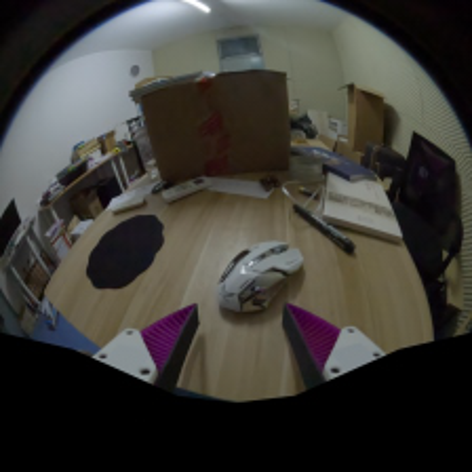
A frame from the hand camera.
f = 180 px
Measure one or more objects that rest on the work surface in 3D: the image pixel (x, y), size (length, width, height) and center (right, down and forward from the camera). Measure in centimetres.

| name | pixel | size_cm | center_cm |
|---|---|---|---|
| white computer mouse | [256, 274] | [11.6, 6.0, 4.2] | [3.1, 4.9, 22.2] |

